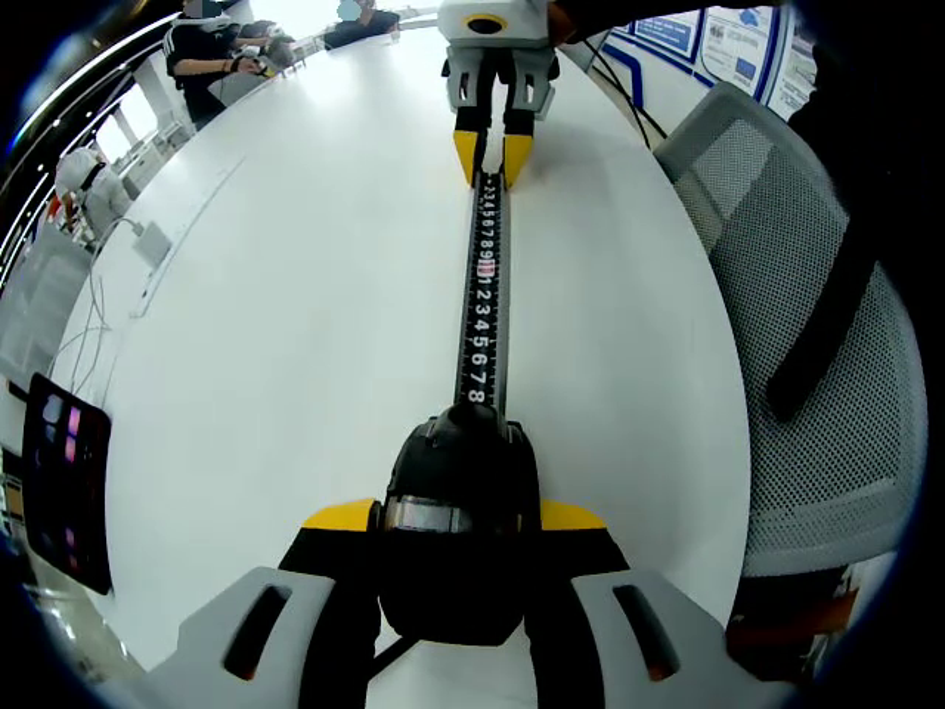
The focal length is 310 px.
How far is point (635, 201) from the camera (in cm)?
23.5
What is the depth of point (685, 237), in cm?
21.9
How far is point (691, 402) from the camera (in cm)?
16.8
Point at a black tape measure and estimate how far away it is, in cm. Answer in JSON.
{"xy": [483, 353], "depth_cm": 17.9}
